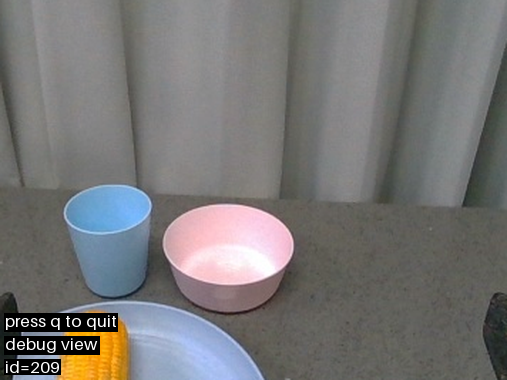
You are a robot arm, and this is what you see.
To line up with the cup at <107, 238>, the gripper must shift left.
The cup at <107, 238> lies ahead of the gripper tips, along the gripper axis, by twelve inches.
